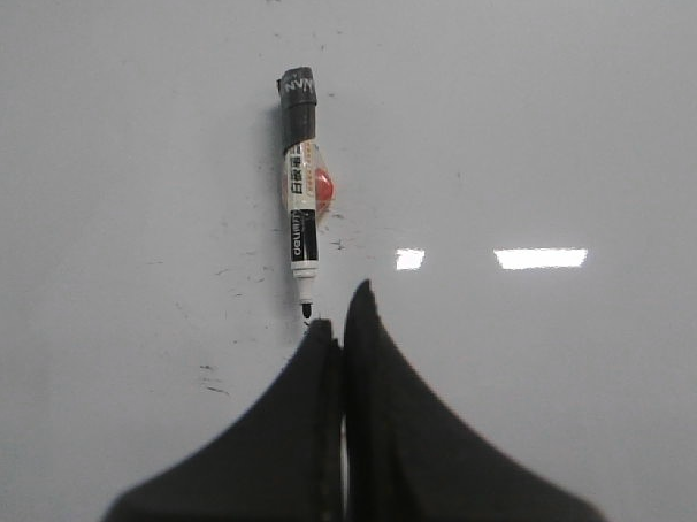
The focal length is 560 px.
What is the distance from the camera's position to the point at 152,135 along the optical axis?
1.107ft

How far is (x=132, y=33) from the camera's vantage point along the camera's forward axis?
0.342 m

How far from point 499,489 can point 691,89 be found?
356mm

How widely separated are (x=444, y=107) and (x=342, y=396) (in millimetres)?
258

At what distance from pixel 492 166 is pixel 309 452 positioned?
0.288 metres

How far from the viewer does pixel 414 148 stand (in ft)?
1.098

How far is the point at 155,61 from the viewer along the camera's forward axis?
34.1 centimetres

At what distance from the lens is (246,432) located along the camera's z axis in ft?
0.259

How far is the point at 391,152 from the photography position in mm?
335

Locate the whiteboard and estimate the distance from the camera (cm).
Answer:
(554, 117), 33.5 cm

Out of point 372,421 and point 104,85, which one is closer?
point 372,421

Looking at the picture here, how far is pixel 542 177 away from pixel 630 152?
54 mm

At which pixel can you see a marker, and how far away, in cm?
(299, 199), 30.6 cm

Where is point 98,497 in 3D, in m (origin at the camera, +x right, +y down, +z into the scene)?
(-0.138, 0.130, 0.322)

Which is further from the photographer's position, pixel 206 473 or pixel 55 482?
pixel 55 482

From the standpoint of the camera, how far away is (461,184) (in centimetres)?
33.2

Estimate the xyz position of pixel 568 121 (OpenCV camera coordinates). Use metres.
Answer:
(0.131, -0.083, 0.335)

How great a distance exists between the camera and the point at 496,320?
325mm

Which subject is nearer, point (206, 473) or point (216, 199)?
point (206, 473)
